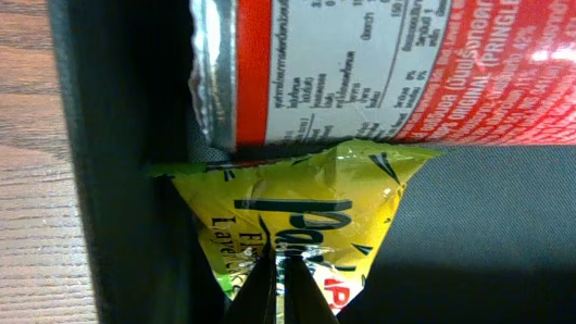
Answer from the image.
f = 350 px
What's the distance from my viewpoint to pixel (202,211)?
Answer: 0.081 m
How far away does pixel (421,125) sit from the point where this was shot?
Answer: 0.066 m
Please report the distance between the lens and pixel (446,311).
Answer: 0.157 m
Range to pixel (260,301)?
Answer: 0.069 m
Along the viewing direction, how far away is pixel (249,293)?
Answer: 0.072 m
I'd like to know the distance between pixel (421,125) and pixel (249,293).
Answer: 0.047 m
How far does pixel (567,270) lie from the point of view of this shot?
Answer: 0.156 m
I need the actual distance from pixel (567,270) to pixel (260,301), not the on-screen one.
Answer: 0.155 m
